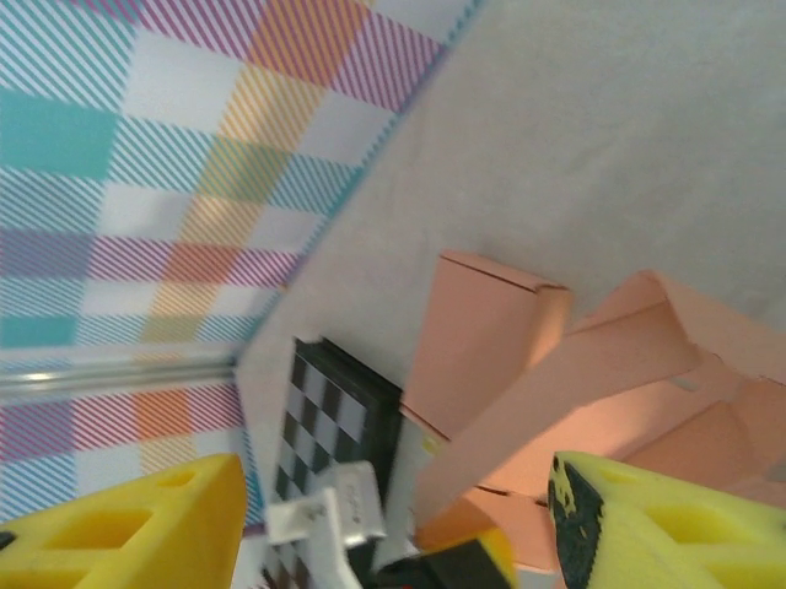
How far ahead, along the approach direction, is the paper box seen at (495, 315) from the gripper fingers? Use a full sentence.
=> Along the tool axis, the paper box seen at (495, 315) sits beyond the tool tip by 25.0 cm.
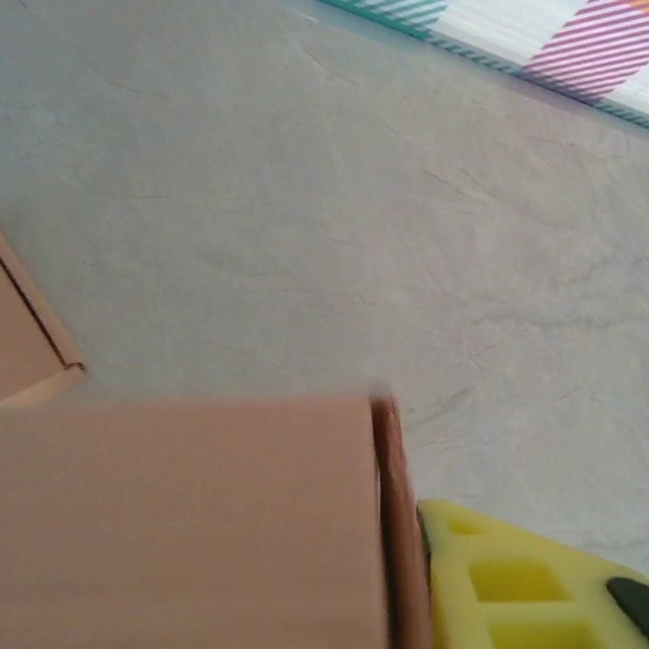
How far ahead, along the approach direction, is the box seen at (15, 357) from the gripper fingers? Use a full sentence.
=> Along the tool axis, the box seen at (15, 357) sits beyond the tool tip by 13.1 cm.
